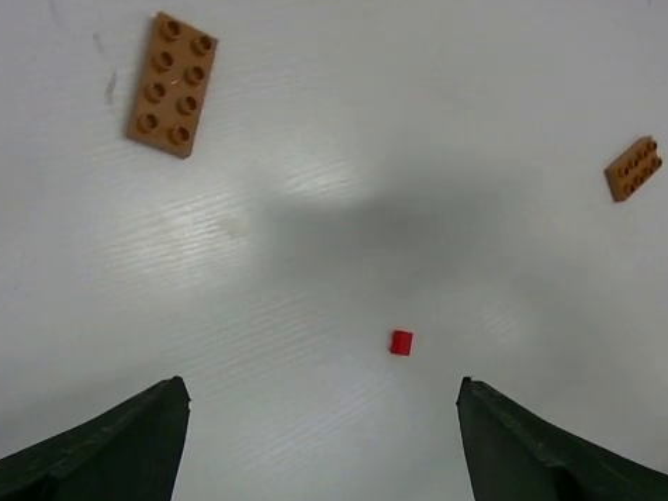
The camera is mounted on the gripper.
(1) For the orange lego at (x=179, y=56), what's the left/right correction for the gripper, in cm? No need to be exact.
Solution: left by 8
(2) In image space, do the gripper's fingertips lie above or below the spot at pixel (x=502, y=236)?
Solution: below
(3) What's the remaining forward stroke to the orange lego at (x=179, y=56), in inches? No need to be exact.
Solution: 8
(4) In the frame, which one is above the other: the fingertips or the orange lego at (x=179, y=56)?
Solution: the orange lego at (x=179, y=56)
